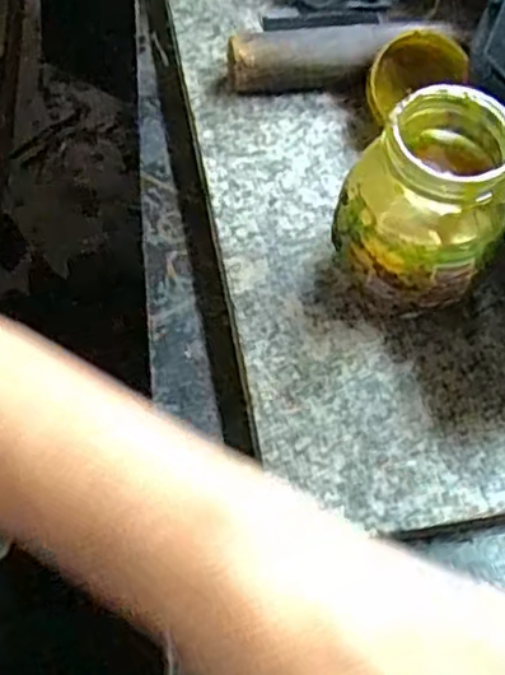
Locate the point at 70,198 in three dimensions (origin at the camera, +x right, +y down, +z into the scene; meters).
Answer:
(-0.296, -0.227, 1.297)

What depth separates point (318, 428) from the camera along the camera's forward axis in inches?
13.50

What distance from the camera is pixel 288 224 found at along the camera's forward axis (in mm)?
391

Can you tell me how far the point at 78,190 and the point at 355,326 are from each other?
1020 millimetres

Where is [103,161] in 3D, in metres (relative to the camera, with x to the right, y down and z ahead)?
(-0.250, -0.296, 1.336)

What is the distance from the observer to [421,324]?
370mm

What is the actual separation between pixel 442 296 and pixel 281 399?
0.081 meters

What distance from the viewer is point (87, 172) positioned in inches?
52.15

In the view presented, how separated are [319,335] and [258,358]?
31 mm

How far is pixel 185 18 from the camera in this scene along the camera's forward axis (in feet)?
1.488

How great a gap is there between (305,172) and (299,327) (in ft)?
0.295

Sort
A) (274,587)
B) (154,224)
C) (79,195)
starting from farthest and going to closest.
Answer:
1. (79,195)
2. (154,224)
3. (274,587)

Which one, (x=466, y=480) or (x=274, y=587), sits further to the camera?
(x=466, y=480)

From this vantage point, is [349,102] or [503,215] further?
[349,102]

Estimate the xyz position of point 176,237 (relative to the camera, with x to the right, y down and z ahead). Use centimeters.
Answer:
(-3.9, -5.1, 41.0)

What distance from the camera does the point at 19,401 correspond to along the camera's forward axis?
0.253m

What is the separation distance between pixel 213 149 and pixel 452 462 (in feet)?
0.637

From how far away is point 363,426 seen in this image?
34.5cm

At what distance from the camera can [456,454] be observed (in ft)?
1.125

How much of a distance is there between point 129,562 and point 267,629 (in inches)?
1.77

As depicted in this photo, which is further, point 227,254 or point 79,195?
point 79,195

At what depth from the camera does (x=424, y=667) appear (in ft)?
0.719

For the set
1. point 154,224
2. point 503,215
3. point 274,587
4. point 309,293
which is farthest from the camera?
point 154,224
